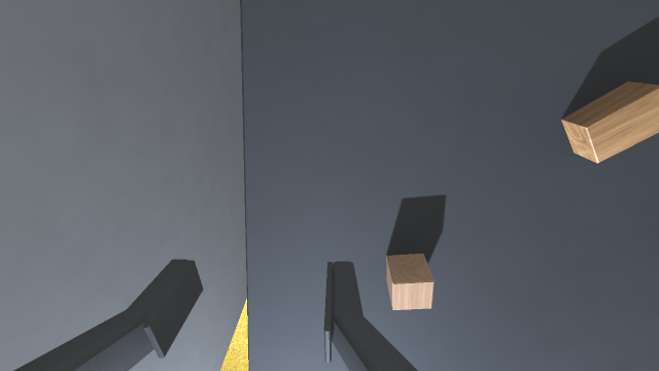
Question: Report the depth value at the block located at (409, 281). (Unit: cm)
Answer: It's 23.1cm away.

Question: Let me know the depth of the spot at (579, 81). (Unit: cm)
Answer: I'd say 18.5cm.

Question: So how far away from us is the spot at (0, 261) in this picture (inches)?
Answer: Looks like 10.6in.

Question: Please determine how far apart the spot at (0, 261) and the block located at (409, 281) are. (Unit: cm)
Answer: 40.5cm

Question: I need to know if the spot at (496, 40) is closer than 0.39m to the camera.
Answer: yes

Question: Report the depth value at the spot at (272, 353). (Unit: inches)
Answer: Somewhere near 13.6in.

